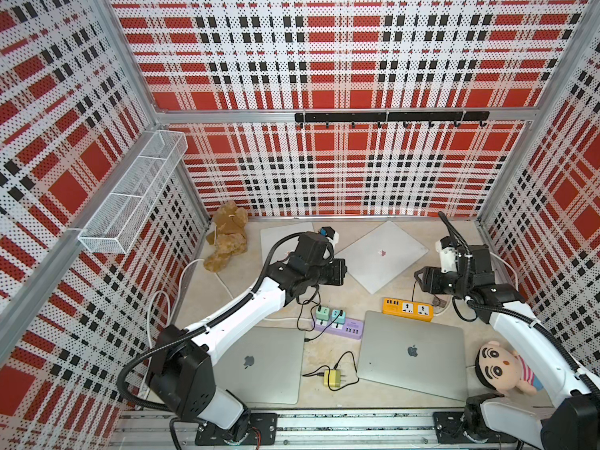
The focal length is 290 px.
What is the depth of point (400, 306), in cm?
94.5
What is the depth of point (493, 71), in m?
0.833
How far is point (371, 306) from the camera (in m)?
0.982
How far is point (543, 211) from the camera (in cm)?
92.5
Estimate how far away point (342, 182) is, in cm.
115.7
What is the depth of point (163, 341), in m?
0.417
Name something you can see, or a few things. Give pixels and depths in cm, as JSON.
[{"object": "black charger cable yellow adapter", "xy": [332, 378], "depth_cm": 81.1}, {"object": "brown teddy bear", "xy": [229, 237], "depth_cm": 97.1}, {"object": "black hook rail", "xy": [380, 117], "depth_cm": 90.6}, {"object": "purple power strip", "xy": [352, 328], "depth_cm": 89.3}]
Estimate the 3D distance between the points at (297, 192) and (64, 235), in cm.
75.2
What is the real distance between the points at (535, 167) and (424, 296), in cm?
55.8
